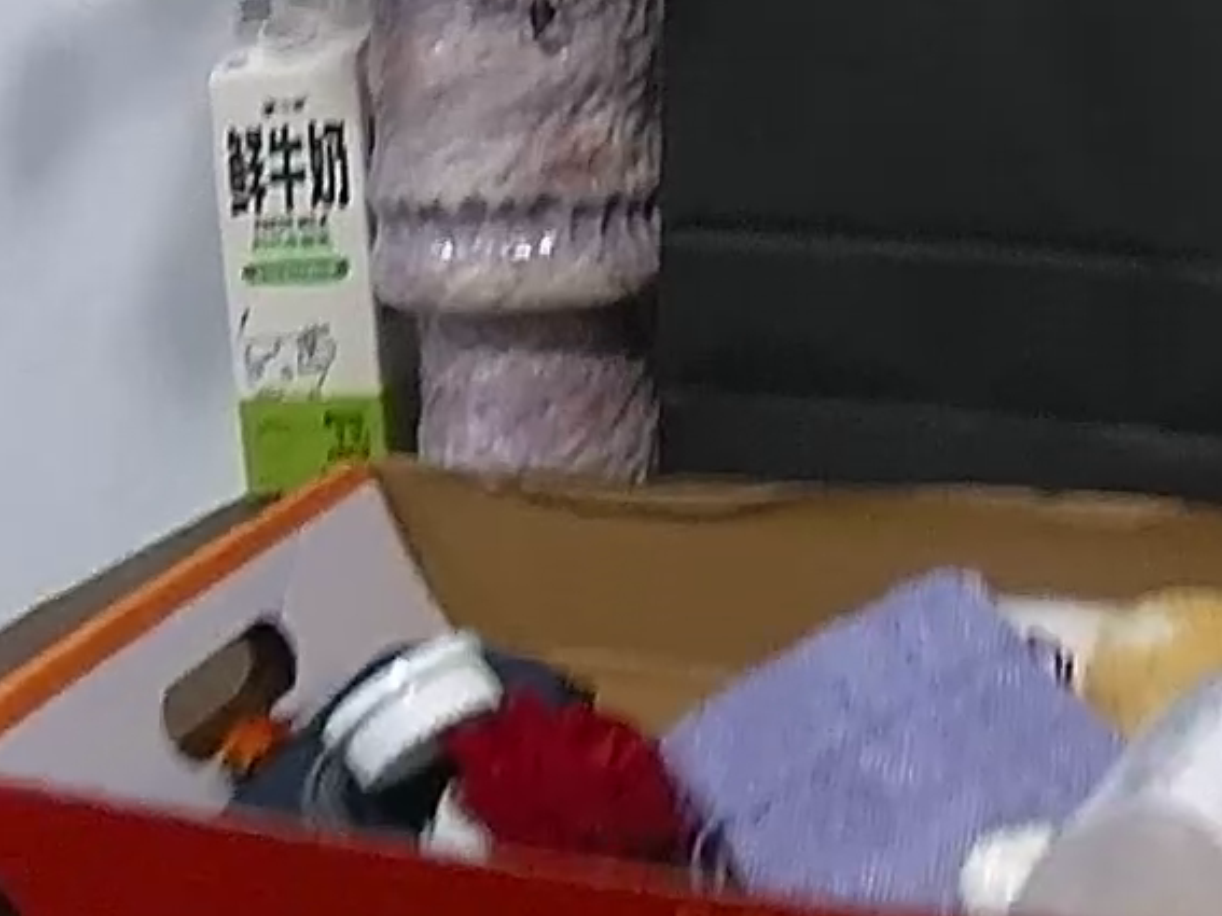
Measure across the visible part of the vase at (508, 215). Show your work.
Real size ≈ 11.9 cm
Edges: (374, 215), (659, 217)
Size in pixels = √((659 − 374)² + (217 − 215)²) = 285 px
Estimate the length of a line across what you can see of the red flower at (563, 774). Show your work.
Real size ≈ 4.9 cm
Edges: (453, 764), (674, 786)
Size in pixels = √((674 − 453)² + (786 − 764)²) = 222 px
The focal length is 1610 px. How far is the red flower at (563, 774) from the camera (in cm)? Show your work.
Depth = focal length × real size ÷ size in pixels = 1610 × 4.9 ÷ 222 = 35.5 cm
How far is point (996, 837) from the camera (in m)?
0.339
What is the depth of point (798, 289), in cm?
60.0
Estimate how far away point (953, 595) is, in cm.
37.9
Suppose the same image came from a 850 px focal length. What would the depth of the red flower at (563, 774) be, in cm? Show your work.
Depth = focal length × real size ÷ size in pixels = 850 × 4.9 ÷ 222 = 18.8 cm
